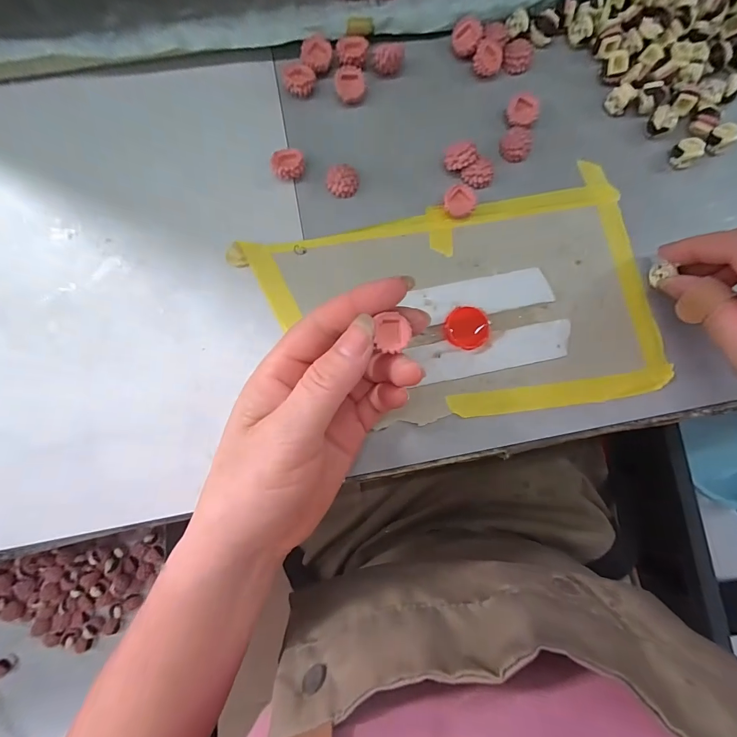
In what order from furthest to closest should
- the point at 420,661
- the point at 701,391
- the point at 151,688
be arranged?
the point at 701,391
the point at 151,688
the point at 420,661

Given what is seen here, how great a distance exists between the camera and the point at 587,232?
23.6 cm

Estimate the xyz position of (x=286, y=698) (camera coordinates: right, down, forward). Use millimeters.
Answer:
(-39, 158, 174)

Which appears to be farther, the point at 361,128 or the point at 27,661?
the point at 27,661

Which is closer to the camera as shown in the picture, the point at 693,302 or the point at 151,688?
the point at 151,688

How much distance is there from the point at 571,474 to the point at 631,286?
0.190 meters

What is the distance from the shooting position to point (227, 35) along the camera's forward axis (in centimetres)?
22.6

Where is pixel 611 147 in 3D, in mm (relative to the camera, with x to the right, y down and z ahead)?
(165, -150, 246)

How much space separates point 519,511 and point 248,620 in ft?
0.767

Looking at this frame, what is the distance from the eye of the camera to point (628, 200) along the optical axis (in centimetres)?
24.5

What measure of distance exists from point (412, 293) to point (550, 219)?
0.104m

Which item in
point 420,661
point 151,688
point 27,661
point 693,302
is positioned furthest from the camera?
point 27,661

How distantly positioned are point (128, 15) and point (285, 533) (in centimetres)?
32.0

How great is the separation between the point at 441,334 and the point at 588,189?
0.141 metres

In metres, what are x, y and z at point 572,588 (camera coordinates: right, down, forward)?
(0.108, 0.117, 0.193)

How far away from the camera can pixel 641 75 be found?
237 millimetres

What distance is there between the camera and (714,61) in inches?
9.62

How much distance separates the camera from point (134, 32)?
8.78 inches

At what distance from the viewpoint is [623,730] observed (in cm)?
14.7

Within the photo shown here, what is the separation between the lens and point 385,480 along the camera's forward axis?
0.341m

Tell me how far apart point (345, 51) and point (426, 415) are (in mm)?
239

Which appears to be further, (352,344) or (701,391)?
(701,391)

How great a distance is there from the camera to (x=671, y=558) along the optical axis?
450 millimetres
